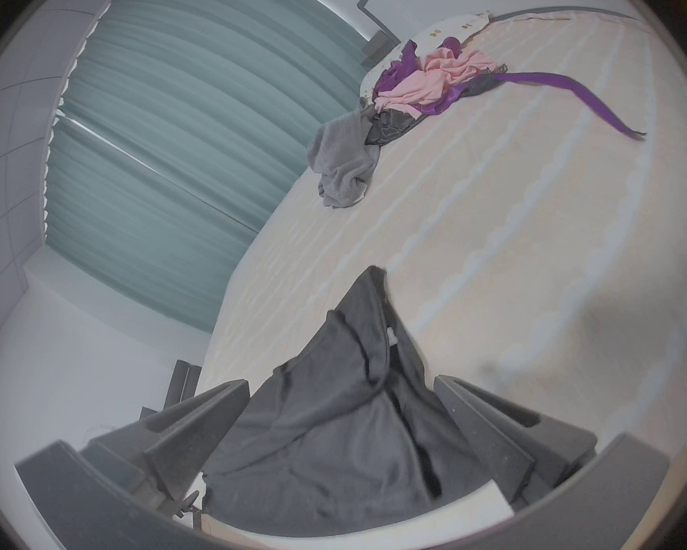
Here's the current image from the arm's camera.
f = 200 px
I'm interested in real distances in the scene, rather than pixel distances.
What's the as-the-crow-flies distance from the spot at column 270, row 267 to the spot at column 398, row 423? 57.0 cm.
What distance is the spot at column 438, row 105 from the camera at? 29.8 cm.
Could you check which is nearer to the camera, the spot at column 282, row 208 or the spot at column 270, row 267? The spot at column 270, row 267.
Estimate the distance that separates the spot at column 282, row 208 and the spot at column 199, row 132. 96.9 cm.
depth from camera for the spot at column 278, row 302 42.6 cm.
Next: the spot at column 398, row 423 or the spot at column 199, row 132, which is closer to the camera? The spot at column 398, row 423.
What is the distance between the camera and the spot at column 518, row 220? 13.5 cm.
